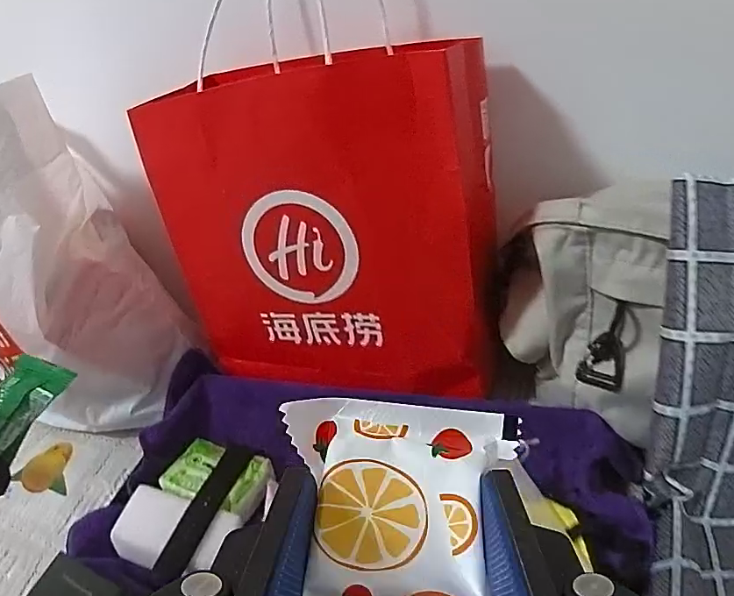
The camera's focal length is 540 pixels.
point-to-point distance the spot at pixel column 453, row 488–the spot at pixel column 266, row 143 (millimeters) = 267
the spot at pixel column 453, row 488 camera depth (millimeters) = 119
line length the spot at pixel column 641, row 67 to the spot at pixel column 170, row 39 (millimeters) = 399
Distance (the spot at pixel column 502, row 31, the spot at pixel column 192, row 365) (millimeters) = 377
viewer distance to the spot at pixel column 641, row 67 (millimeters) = 346
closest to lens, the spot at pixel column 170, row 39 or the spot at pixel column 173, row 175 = spot at pixel column 173, row 175
